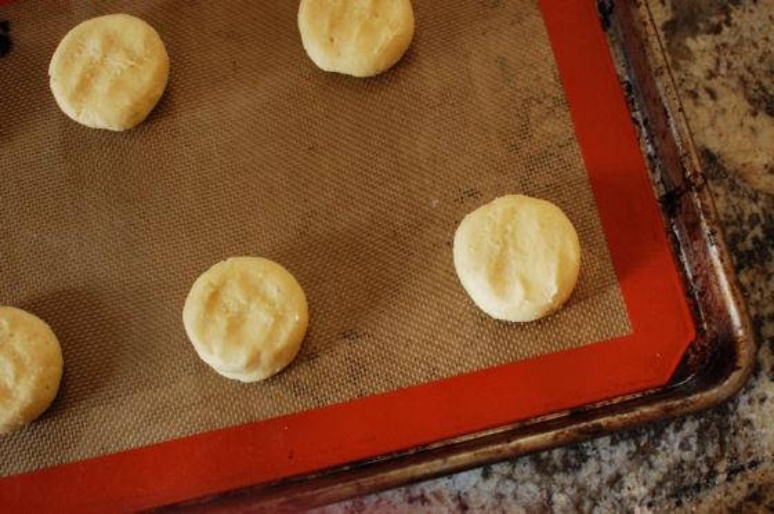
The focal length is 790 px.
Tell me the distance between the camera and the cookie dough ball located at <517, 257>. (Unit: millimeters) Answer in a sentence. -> The cookie dough ball located at <517, 257> lies at roughly 334mm from the camera.
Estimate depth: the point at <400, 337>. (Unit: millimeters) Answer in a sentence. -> The point at <400, 337> lies at roughly 345mm from the camera.
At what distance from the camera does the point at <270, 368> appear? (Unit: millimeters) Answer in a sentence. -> The depth at the point at <270, 368> is 337mm.
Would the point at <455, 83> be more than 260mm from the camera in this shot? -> Yes
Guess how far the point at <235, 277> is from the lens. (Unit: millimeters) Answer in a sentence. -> In this image, the depth of the point at <235, 277> is roughly 341mm.
